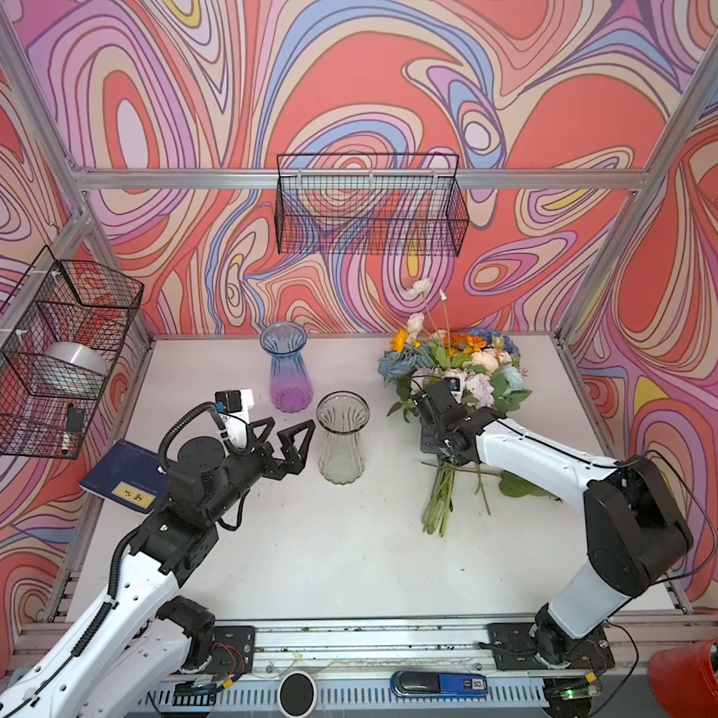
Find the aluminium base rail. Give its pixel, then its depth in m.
(355, 665), 0.735 m
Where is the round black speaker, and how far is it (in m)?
(297, 691), 0.663 m
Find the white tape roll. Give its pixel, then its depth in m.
(75, 369), 0.712 m
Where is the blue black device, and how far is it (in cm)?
(410, 684), 66.5 cm
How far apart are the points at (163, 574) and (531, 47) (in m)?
1.02
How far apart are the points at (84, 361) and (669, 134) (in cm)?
118.2
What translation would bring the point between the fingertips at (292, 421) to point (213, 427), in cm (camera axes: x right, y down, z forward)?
-9.8, -0.3, -11.4
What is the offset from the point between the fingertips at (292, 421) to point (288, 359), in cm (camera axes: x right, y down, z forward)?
-2.8, -11.0, 20.7
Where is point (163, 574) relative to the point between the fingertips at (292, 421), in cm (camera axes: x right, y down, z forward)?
-12.5, 15.2, -22.3
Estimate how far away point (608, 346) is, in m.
1.10
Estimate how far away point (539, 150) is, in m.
0.92
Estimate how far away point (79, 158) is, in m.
0.90
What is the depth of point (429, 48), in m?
0.79
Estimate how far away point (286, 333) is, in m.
0.97
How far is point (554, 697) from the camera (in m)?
0.72
